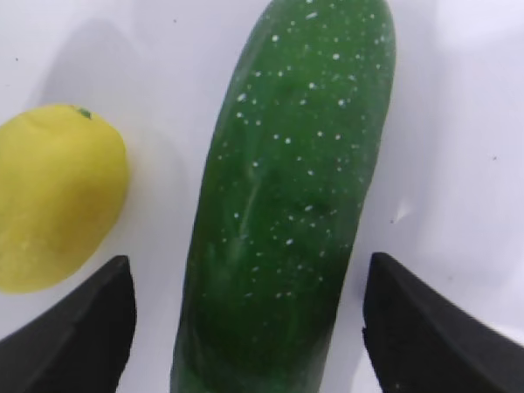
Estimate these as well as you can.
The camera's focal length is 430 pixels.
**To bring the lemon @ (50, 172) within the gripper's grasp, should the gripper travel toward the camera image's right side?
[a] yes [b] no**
b

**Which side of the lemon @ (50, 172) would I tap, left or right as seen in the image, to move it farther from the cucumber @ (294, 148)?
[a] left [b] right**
b

